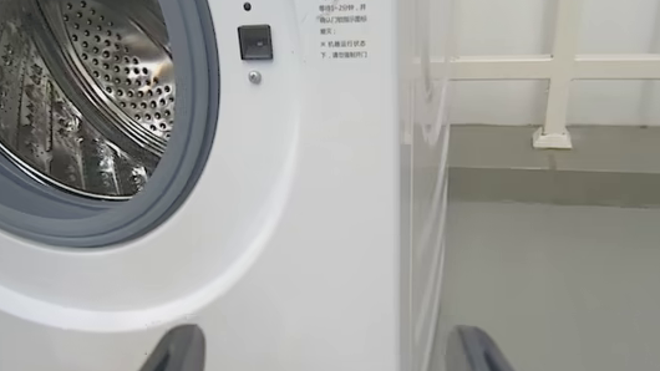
(1) Could you tell me how far apart the surface at (x=521, y=26) and the surface at (x=152, y=289) really are? Answer in a sentence.
Solution: It's about 0.892 m.
(2) Range to the surface at (x=152, y=289)? Tell me briefly.
Solution: Depth: 0.508 m.
(3) Distance from the surface at (x=628, y=120) to the surface at (x=414, y=9)? Answer in a sentence.
Solution: The distance is about 1.012 m.
(4) How much farther from the camera is the surface at (x=15, y=213) than the surface at (x=321, y=179)? Tell me briefly.
Solution: by 0.104 m
